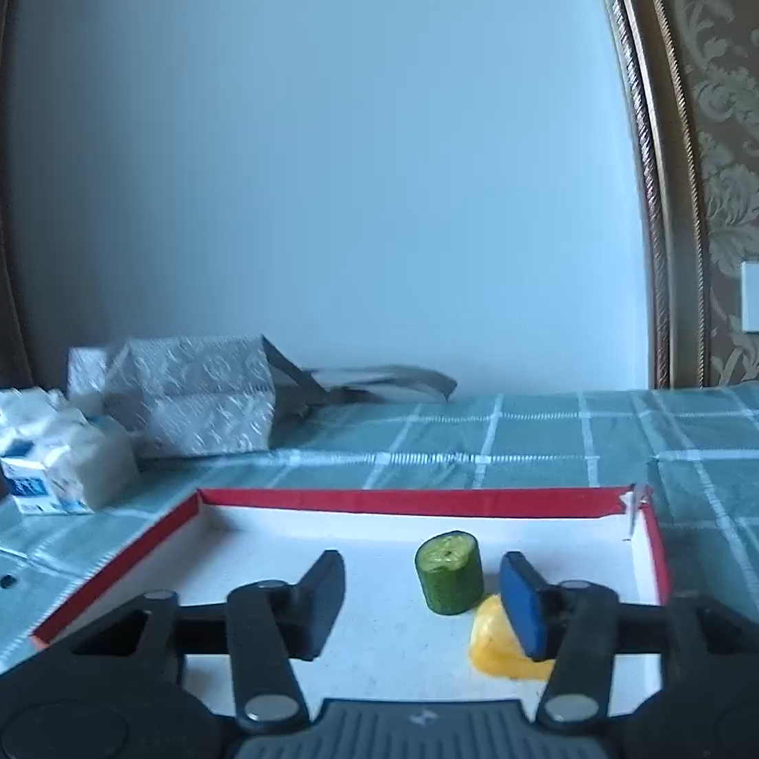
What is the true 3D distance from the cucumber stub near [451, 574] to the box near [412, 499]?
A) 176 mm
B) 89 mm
B
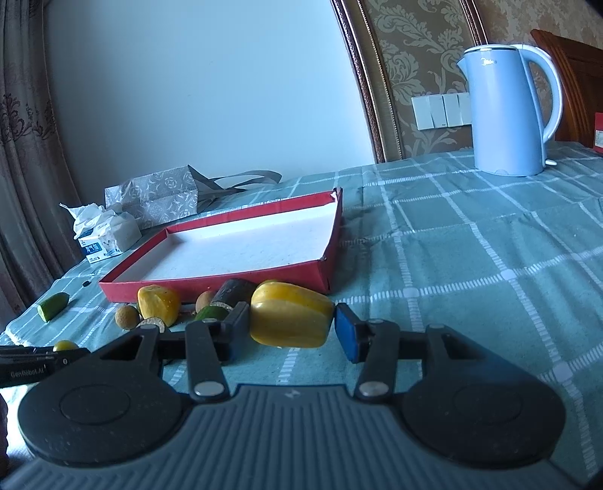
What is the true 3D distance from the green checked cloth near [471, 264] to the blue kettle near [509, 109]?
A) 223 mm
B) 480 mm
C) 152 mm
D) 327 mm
D
